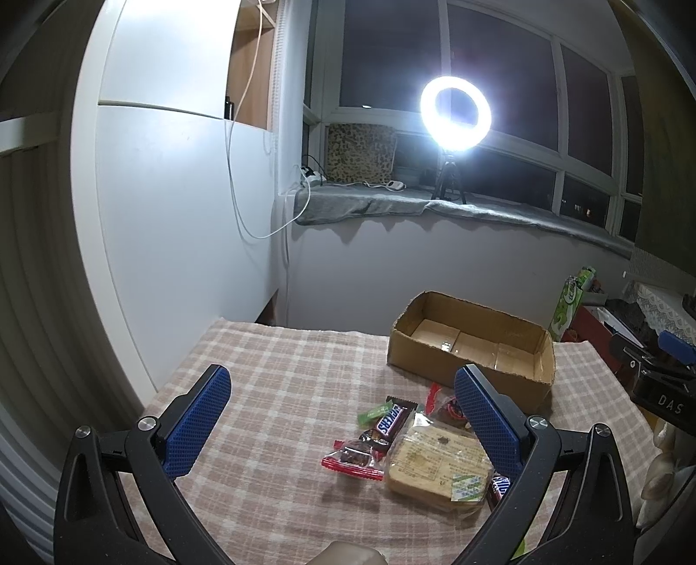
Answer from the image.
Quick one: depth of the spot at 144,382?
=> 0.277 m
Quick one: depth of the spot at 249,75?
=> 0.596 m
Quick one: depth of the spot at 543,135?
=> 1.167 m
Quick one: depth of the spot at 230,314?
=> 0.568 m
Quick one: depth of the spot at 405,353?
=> 0.374 m
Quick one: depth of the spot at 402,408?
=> 0.301 m
